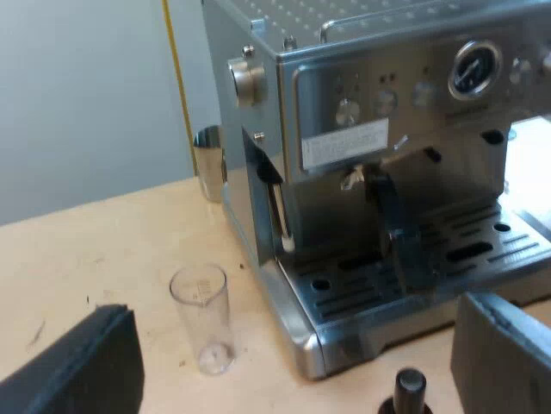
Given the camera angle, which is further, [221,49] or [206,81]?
[206,81]

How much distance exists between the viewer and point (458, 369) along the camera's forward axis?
0.12 metres

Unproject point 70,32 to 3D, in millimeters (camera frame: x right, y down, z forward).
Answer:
(-383, -339, 951)

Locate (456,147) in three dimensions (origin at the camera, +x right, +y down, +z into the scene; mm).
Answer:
(190, -79, 574)

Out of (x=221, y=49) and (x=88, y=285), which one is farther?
(x=88, y=285)

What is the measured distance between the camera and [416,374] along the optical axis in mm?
431

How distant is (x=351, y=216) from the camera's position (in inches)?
22.49

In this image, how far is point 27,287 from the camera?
645 mm

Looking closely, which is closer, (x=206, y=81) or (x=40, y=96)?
(x=40, y=96)

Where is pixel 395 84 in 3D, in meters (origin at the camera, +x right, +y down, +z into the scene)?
(0.079, -0.095, 0.368)

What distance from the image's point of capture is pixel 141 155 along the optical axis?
1.14 metres

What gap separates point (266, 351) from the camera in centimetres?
54.3

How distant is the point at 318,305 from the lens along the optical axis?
1.689 feet

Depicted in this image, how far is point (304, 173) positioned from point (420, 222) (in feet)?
0.89

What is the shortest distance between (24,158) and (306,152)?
85.7 cm

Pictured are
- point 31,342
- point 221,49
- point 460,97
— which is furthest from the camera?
point 31,342

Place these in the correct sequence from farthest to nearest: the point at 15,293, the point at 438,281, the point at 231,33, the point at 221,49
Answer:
the point at 15,293 → the point at 438,281 → the point at 221,49 → the point at 231,33

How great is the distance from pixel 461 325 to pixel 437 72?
0.982ft

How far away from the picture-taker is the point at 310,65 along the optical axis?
1.101 feet

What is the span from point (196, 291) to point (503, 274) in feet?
1.01

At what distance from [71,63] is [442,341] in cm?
82.5

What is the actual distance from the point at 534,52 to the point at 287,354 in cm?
35.2

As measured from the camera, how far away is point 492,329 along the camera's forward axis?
100 mm
